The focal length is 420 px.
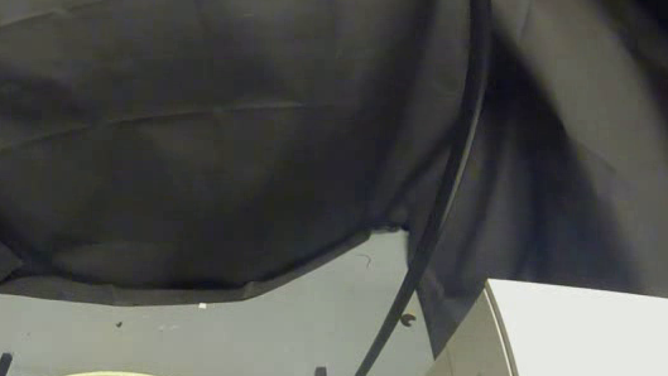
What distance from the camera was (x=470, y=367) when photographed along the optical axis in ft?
1.319

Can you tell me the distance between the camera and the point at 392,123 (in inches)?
40.26

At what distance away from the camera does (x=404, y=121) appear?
1.035 m

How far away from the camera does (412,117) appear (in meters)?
1.036

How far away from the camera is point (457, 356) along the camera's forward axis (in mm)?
441

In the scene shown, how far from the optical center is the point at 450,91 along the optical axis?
100.7 centimetres
